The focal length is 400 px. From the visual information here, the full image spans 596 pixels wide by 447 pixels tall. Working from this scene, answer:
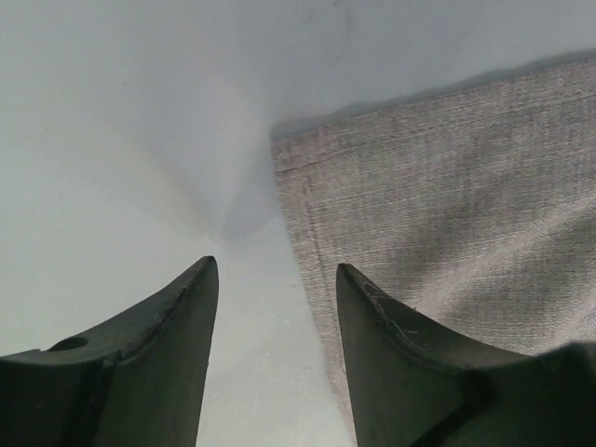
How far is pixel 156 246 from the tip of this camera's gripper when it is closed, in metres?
0.05

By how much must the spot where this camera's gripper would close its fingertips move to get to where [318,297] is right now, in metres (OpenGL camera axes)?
(0.018, -0.013, -0.024)

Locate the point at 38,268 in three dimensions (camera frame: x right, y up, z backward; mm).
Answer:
(-109, -19, -162)

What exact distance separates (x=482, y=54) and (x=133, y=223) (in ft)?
0.43

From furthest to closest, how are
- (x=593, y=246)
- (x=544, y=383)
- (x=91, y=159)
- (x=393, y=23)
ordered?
1. (x=593, y=246)
2. (x=91, y=159)
3. (x=393, y=23)
4. (x=544, y=383)

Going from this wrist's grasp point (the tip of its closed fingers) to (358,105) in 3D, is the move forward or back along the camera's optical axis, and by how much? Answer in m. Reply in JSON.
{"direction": "back", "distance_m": 0.022}

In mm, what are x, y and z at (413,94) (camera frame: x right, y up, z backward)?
(36, 40, -125)

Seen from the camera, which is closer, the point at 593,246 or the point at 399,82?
the point at 399,82

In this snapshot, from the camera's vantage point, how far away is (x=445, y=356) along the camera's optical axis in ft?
0.22

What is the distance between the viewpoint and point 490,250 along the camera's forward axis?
0.524 ft

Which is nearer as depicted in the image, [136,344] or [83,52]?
[136,344]

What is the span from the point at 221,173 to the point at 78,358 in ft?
0.29

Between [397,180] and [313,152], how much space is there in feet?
0.10

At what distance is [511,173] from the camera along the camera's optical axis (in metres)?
0.14

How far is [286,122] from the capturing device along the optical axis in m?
0.13

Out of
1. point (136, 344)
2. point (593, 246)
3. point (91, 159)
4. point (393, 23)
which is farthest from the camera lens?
point (593, 246)

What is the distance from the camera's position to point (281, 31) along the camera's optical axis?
11.5 centimetres

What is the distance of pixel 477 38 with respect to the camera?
117 millimetres

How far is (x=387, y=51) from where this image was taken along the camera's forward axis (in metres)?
0.12

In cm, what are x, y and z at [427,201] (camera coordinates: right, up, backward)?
(4.7, 0.8, -14.7)

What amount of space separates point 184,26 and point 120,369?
0.10m

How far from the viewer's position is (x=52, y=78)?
4.72 inches

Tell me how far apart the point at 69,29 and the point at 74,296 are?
0.11 meters

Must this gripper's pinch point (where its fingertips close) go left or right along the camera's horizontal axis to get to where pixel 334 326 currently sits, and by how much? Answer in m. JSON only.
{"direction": "right", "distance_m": 0.026}

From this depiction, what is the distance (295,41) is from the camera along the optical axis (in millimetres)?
116

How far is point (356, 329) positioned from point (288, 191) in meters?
0.06

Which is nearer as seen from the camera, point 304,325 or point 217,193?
point 217,193
